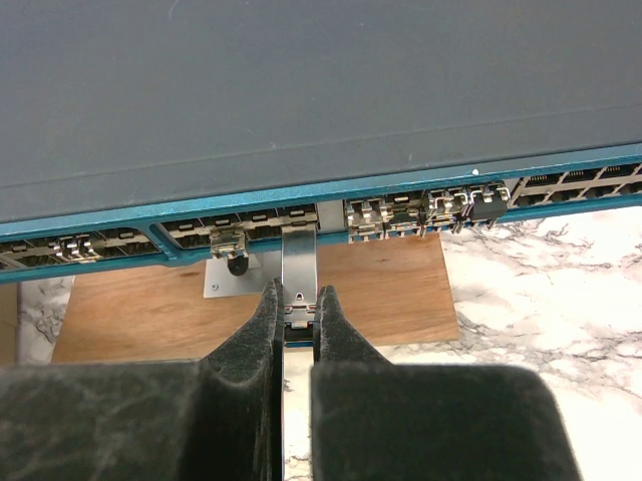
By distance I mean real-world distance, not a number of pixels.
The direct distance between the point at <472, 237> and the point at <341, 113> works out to 35.1 cm.
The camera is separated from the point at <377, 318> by 41.0 cm.
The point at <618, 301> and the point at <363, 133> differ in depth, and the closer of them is the point at <363, 133>.
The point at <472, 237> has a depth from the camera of 45.5 cm.
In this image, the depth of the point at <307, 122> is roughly 14.7 cm.
